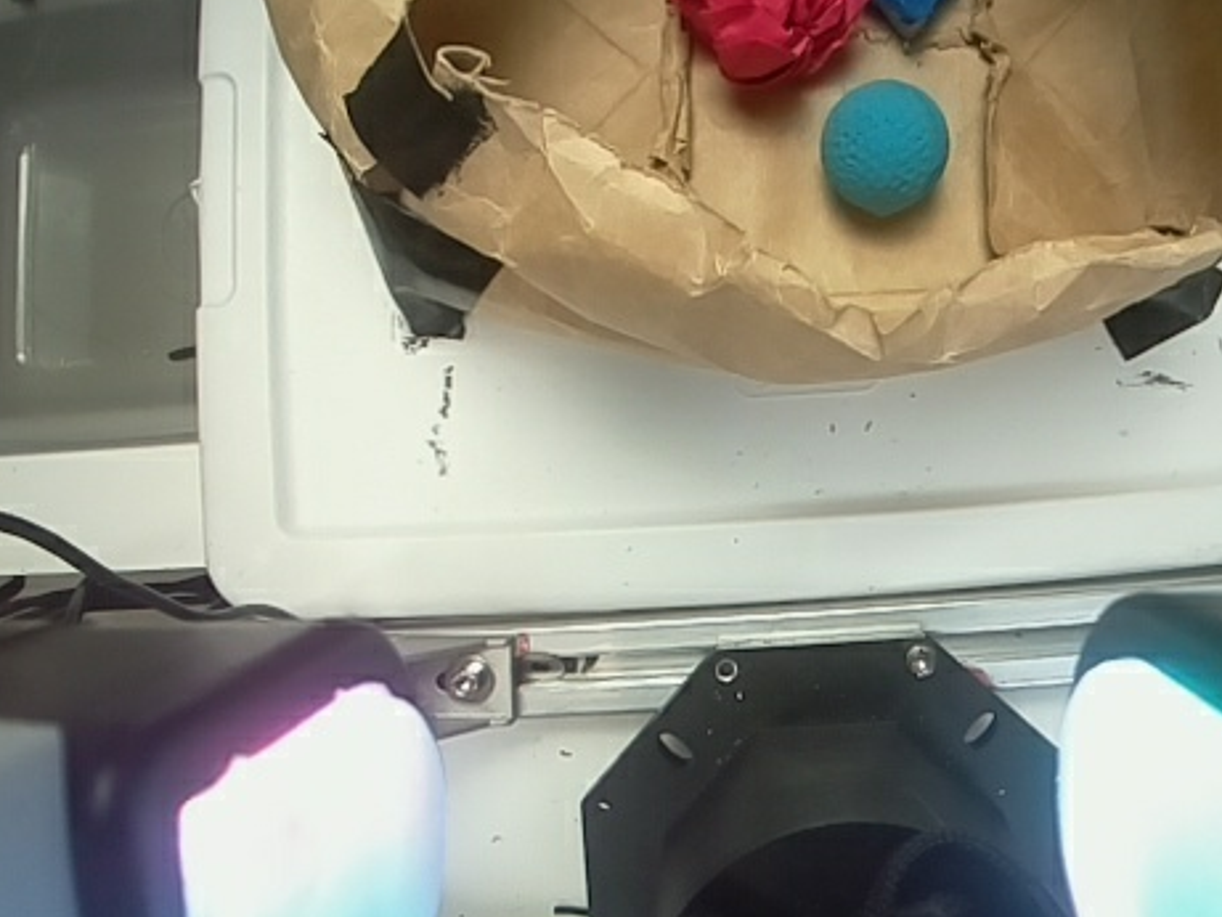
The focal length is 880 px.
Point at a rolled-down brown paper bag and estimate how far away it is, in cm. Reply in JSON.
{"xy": [701, 290], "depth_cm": 17.4}
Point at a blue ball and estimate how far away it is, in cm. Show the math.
Position in the image: (886, 149)
Edge pixels: (885, 80), (885, 218)
Apparent span = 218 − 80 = 138 px
Physical span ≈ 4.3 cm
Distance = focal length × physical span / apparent span = 880 × 4.3 / 138 = 27.4 cm
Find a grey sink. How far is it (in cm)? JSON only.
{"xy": [41, 223], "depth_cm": 38.7}
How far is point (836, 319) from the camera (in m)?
0.166
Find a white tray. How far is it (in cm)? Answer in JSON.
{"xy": [783, 473], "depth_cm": 29.0}
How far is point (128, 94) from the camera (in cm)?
37.8
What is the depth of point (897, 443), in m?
0.290
